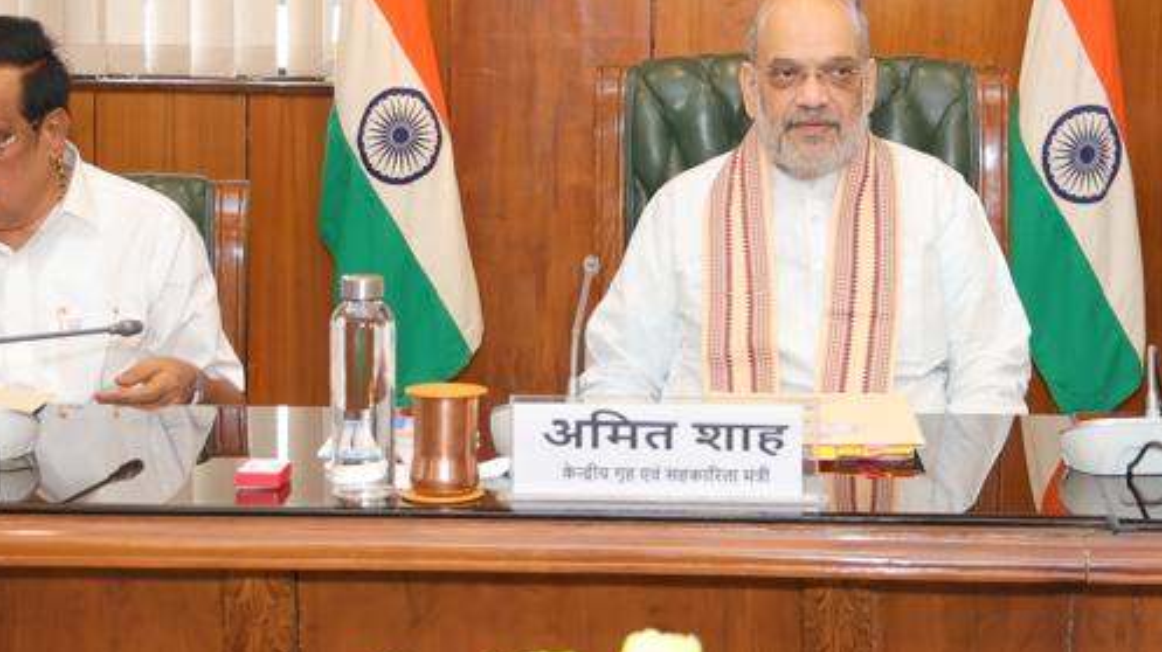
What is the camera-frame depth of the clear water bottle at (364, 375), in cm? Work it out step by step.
Edges: (359, 273), (359, 505)
Actual size parallel to the image plane ~ 23.7 cm
Size in pixels = 505 - 273 = 232 px
Focal length ~ 2340 px
Distance = focal length * actual size / size in pixels = 2340 * 23.7 / 232 = 239.0 cm
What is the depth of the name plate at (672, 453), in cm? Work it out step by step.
Edges: (503, 453), (805, 454)
Actual size parallel to the image plane ~ 28.8 cm
Size in pixels = sqrt((805 - 503)**2 + (454 - 453)**2) = 302 px
Distance = focal length * actual size / size in pixels = 2340 * 28.8 / 302 = 223.2 cm
